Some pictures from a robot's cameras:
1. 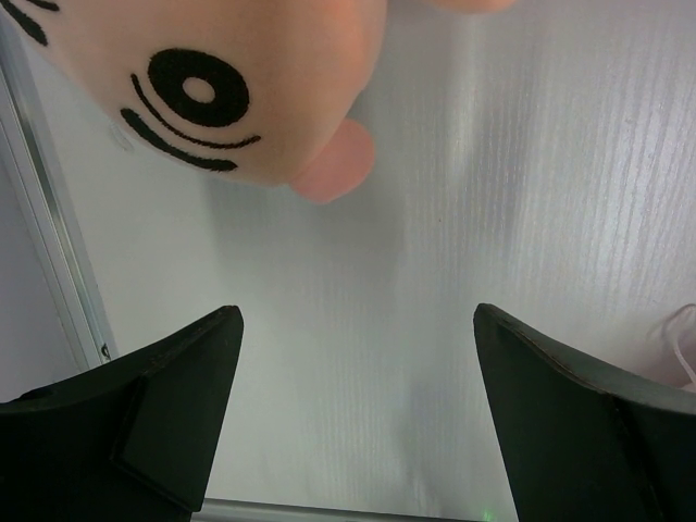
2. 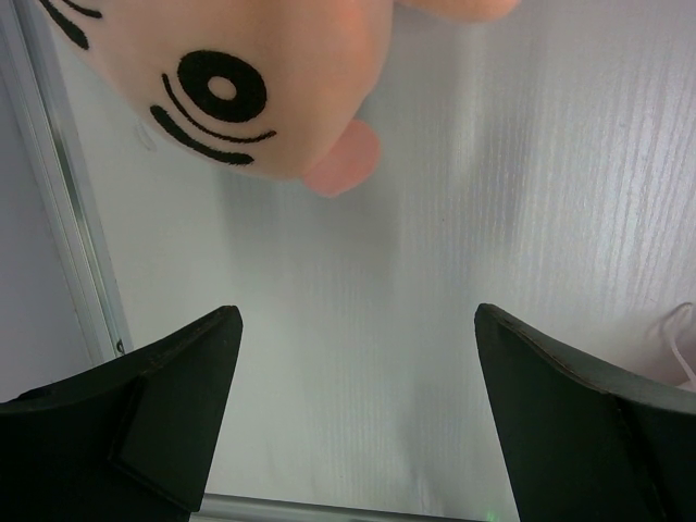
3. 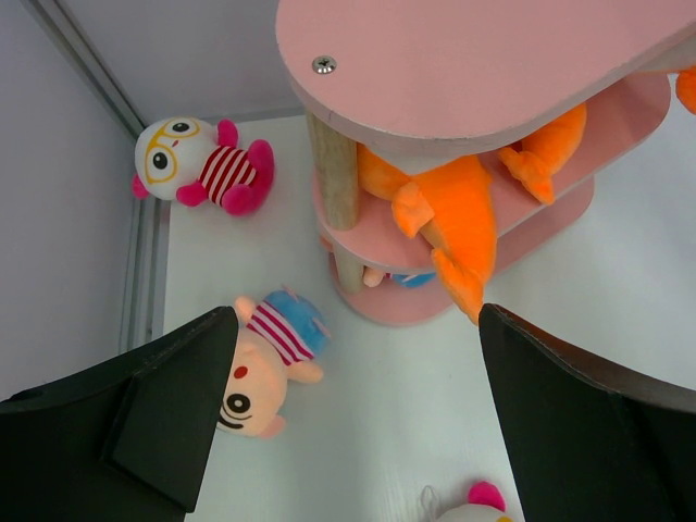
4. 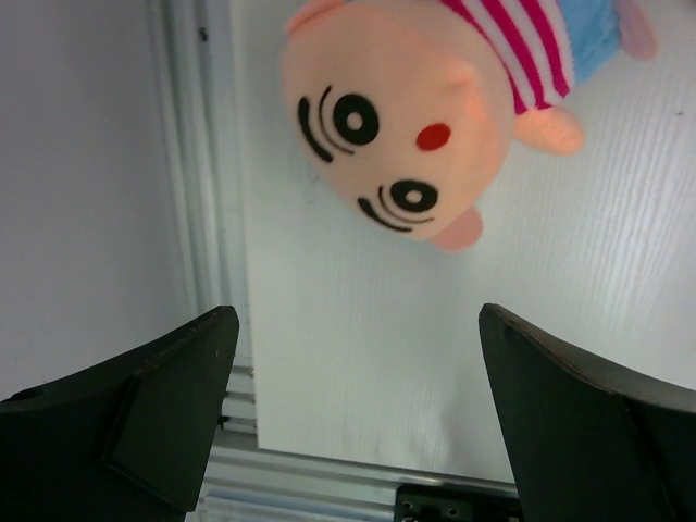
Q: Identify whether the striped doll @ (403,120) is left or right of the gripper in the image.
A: Right.
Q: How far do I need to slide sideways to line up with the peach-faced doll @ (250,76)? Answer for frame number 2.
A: Left by 28 mm.
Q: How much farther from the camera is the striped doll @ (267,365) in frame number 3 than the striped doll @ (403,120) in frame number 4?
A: 264 mm.
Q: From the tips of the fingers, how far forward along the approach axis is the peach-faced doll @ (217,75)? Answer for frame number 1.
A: About 16 mm.
